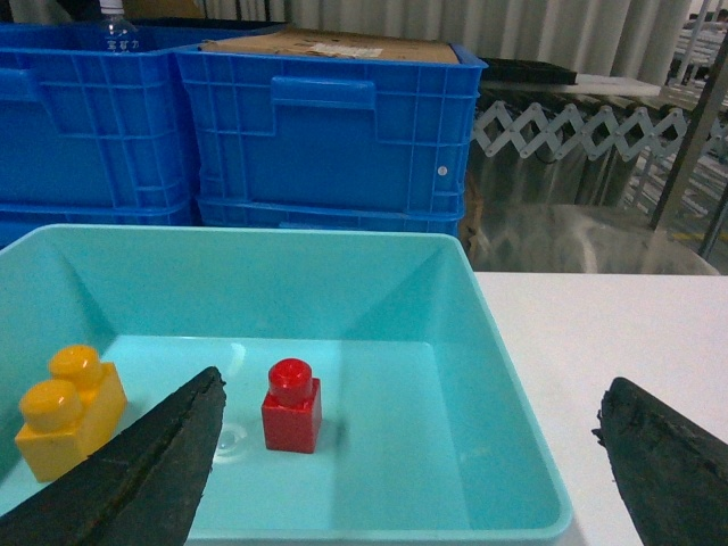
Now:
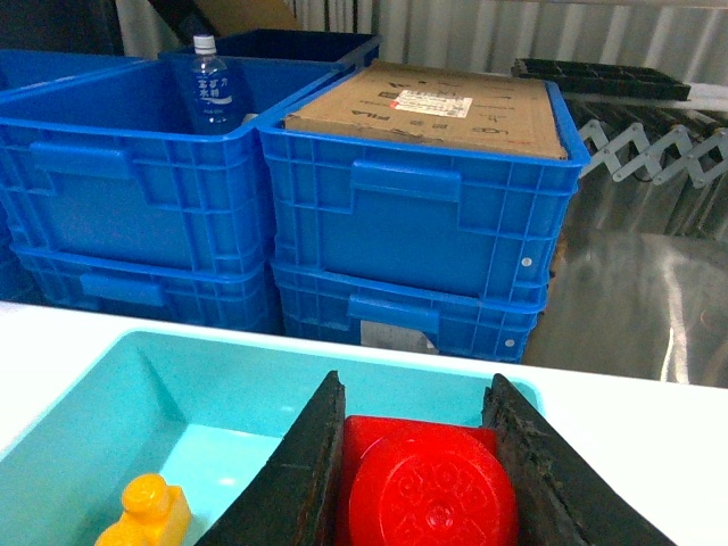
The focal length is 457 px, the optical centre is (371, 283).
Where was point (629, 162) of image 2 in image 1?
[533, 139]
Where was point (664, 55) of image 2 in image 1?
[553, 53]
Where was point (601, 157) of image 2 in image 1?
[508, 136]
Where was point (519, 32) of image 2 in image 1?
[425, 31]
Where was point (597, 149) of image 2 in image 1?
[504, 128]
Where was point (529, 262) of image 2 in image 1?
[444, 171]
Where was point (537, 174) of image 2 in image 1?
[442, 78]
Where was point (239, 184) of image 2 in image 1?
[158, 109]
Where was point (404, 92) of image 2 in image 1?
[318, 44]
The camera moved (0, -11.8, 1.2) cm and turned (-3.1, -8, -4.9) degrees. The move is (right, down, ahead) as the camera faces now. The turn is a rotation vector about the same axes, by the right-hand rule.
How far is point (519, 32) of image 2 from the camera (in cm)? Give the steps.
Match in image 1: (425, 31)
Lens distortion: small
Corrected for the turn = (425, 31) rotated by (3.1, 8, 4.9) degrees = (518, -2)
Shift in y = -2 - 32 = -34 px
Pixels from centre = -2 - 283 = -285 px
Depth = (focal length * move down - pixels from centre * move ahead) / shift = (457 * (-11.8) - (-285) * 1.2) / (-34) = (-5392.6 - (-342)) / (-34) = -5050.6 / (-34) = 148.5 cm
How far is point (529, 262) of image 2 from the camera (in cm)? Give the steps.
Match in image 1: (444, 171)
Lens distortion: small
Corrected for the turn = (444, 171) rotated by (3.1, 8, 4.9) degrees = (524, 150)
Shift in y = 150 - 262 = -112 px
Pixels from centre = 150 - 283 = -133 px
Depth = (focal length * move down - pixels from centre * move ahead) / shift = (457 * (-11.8) - (-133) * 1.2) / (-112) = (-5392.6 - (-159.6)) / (-112) = -5233 / (-112) = 46.7 cm
